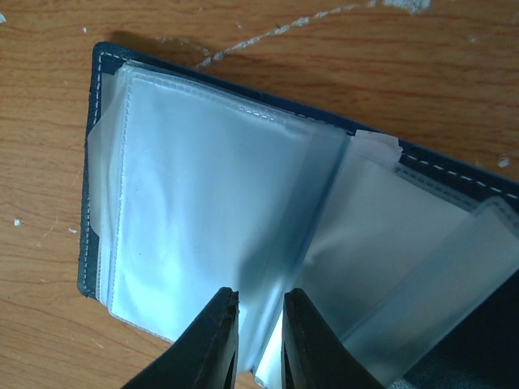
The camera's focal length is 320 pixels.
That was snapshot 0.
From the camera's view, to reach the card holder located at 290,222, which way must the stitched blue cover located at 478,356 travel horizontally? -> left
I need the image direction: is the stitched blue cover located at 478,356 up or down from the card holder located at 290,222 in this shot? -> down
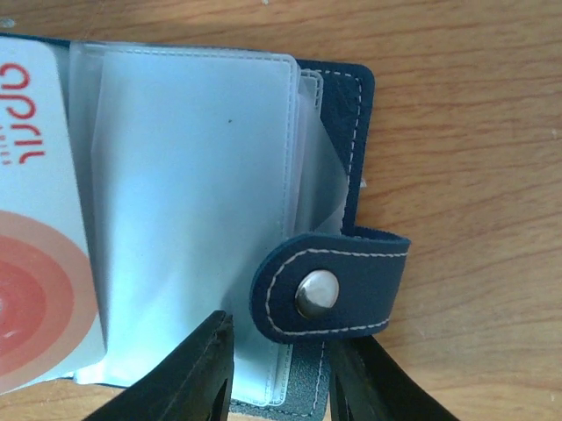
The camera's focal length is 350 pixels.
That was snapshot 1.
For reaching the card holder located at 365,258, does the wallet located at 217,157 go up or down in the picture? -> down
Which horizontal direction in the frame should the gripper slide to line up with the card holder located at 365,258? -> right
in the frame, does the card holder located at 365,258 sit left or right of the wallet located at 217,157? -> right
